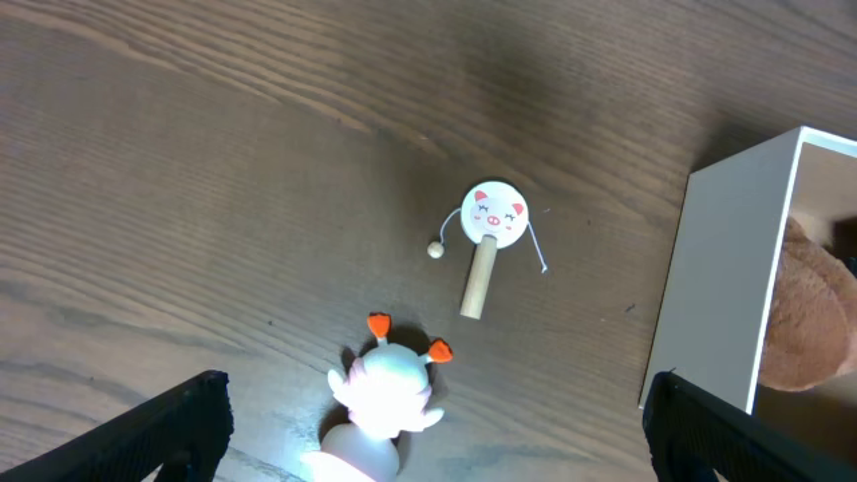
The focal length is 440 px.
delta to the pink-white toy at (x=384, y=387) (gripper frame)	Left 2.9cm, down 12.7cm and forward 13.1cm.
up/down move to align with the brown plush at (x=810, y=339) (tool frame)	Down 9.2cm.
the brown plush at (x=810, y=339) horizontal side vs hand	Right.
